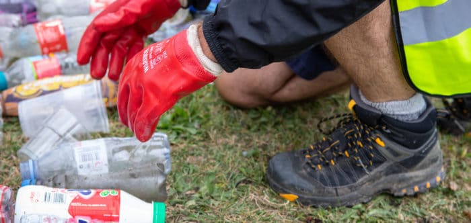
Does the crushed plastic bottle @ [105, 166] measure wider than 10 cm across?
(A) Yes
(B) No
(B)

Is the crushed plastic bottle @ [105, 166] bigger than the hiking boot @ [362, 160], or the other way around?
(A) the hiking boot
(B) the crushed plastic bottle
(A)

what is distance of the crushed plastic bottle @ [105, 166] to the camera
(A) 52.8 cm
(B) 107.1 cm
(B)

